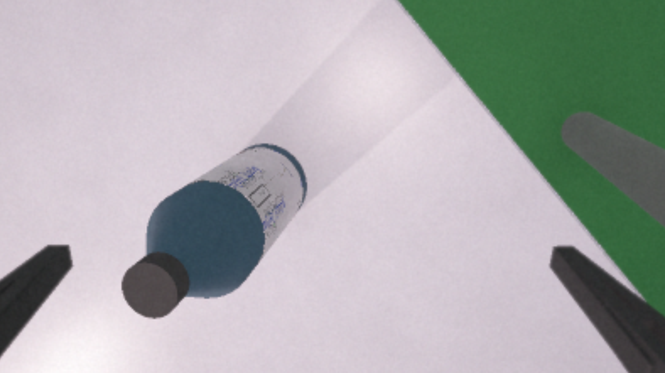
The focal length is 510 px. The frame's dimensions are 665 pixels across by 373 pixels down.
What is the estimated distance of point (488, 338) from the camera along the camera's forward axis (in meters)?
0.437

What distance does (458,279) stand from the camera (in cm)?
42.7

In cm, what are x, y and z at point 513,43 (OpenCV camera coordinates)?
(40.7, -32.2, 112.8)

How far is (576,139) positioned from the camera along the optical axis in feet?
3.431

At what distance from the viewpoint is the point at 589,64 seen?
1112 millimetres

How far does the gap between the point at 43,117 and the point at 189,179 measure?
0.146 metres

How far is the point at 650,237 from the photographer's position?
1.196 m

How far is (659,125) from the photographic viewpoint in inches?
44.19

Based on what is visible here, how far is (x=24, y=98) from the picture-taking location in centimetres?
45.6

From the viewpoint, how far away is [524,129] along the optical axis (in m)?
1.178

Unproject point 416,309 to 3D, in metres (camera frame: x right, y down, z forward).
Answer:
(0.071, 0.103, 0.442)

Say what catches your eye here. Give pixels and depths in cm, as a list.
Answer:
- bottle (215, 230): 28.8 cm
